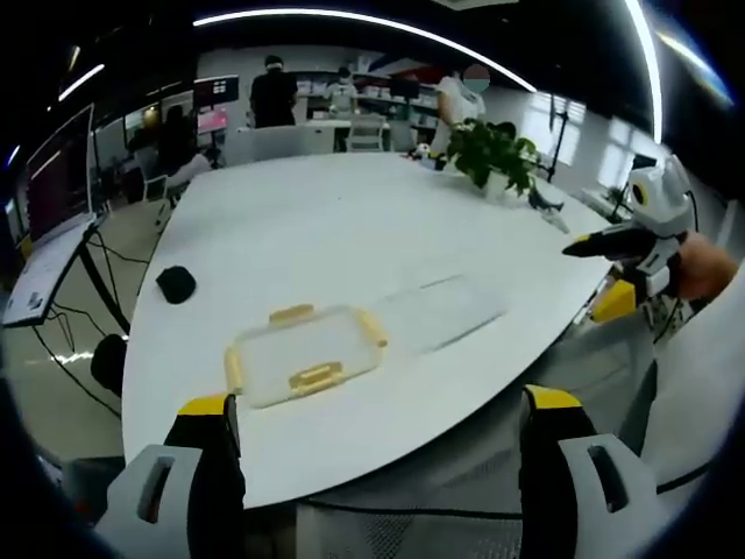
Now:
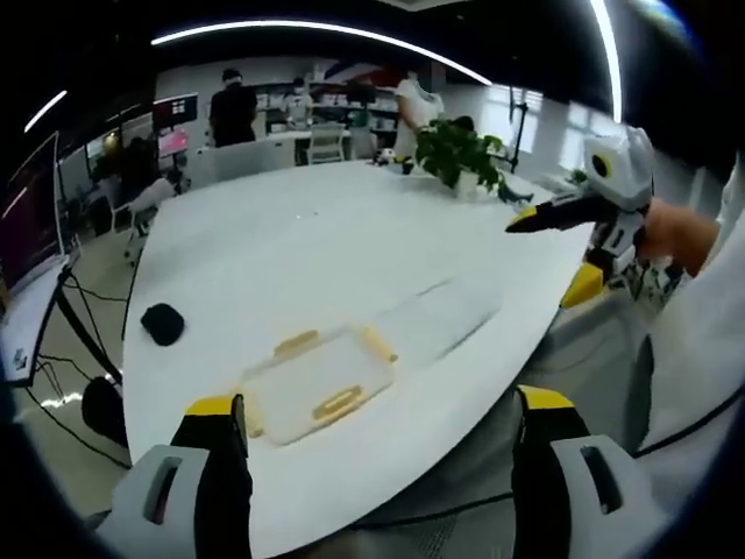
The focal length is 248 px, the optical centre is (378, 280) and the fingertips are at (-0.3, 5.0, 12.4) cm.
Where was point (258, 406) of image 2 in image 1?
[242, 368]
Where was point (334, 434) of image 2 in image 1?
[311, 406]
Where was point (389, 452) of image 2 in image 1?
[358, 434]
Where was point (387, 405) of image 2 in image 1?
[369, 387]
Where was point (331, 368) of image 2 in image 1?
[320, 343]
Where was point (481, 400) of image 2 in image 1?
[469, 399]
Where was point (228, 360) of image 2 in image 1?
[229, 322]
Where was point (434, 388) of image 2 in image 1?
[420, 379]
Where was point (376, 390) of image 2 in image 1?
[360, 371]
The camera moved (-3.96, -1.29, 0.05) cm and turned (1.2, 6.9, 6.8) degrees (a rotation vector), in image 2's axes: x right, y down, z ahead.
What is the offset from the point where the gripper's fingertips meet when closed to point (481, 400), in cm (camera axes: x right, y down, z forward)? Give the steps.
In image 1: (469, 399)
Lens distortion: too large to triangulate
Depth by eye ≈ 26.7 cm
Right of the camera ≈ 13.0 cm
Down from the camera ≈ 15.1 cm
Offset = (right, down, depth) - fingertips = (13.0, 15.1, 26.7) - (-0.3, 5.0, 12.4) = (13.3, 10.1, 14.3) cm
If I closed now, would that point be between the fingertips? no
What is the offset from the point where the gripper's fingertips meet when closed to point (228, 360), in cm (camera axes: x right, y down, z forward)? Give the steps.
In image 1: (229, 322)
Lens distortion: large, but it mostly cancels out here
Without the rotation = (229, 322) rotated by (-1.2, -6.9, -6.8) degrees = (191, 352)
Disparity in x = 191 - 228 = -37 px
Pixels from centre = 191 - 378 = -187 px
Depth = (focal length × move right - pixels from centre × move ahead) / disparity = (248 × (-3.96) - (-187) × 0.05) / (-37) = (-982.08 - (-9.35)) / (-37) = -972.73 / (-37) = 26.3 cm
Right of the camera ≈ -19.2 cm
Down from the camera ≈ 10.2 cm
Offset = (right, down, depth) - fingertips = (-19.2, 10.2, 26.3) - (-0.3, 5.0, 12.4) = (-18.9, 5.2, 13.9) cm
If I closed now, would that point be between the fingertips? no
